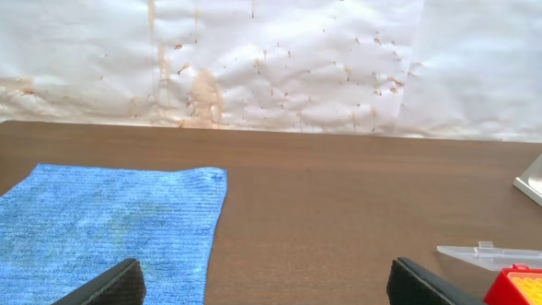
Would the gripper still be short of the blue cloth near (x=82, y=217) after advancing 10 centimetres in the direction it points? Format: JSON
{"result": true}
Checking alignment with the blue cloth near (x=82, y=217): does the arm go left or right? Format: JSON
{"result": "left"}
